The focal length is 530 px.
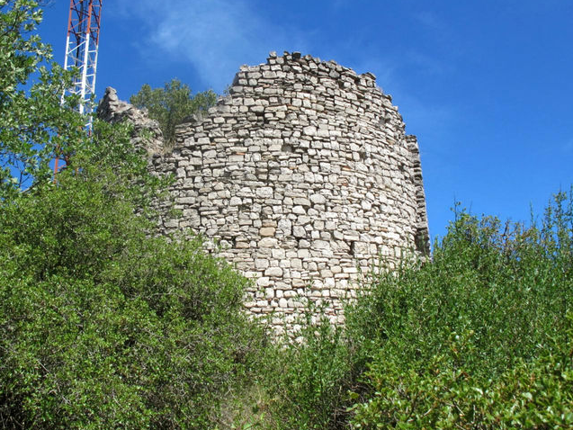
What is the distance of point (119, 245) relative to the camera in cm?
667

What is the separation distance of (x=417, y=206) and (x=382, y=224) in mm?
1739

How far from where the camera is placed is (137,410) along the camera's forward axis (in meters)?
5.00

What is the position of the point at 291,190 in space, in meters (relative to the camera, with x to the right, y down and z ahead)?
(0.08, -0.39, 8.41)

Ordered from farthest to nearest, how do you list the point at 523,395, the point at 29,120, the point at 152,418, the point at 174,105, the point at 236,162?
the point at 174,105 → the point at 236,162 → the point at 29,120 → the point at 152,418 → the point at 523,395

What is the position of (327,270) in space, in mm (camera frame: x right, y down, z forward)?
(638, 853, 8241)

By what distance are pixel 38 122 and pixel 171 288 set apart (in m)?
3.29

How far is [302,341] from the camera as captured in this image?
746 centimetres

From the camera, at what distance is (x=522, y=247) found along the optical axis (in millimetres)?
9823

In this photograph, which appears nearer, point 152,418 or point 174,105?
point 152,418

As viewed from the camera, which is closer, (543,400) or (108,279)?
(543,400)

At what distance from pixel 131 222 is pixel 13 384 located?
2.77 m

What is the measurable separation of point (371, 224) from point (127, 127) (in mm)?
4441

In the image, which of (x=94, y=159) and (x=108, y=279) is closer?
(x=108, y=279)

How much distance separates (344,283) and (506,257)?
147 inches

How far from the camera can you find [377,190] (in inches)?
360

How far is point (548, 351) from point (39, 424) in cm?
450

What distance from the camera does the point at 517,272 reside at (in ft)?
28.4

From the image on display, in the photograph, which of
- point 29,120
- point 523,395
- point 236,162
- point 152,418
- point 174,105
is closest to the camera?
point 523,395

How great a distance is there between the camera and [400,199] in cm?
964

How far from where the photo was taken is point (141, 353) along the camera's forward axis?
558 cm

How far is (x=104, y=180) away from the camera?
733 cm

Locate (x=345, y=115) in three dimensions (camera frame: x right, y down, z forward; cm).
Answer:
(103, -173, 919)
